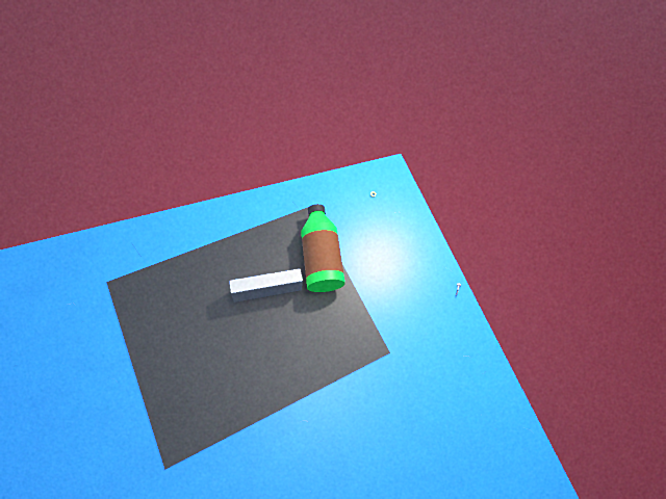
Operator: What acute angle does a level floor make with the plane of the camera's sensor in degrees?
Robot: 25°.
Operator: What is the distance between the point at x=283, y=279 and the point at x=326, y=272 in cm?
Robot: 6.7 cm.
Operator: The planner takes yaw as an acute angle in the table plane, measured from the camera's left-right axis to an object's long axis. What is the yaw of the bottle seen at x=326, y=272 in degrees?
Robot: 83°.
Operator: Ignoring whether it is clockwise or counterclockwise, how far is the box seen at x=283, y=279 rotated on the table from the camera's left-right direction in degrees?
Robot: 13°.
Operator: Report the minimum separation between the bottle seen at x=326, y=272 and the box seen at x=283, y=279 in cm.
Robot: 0.7 cm.
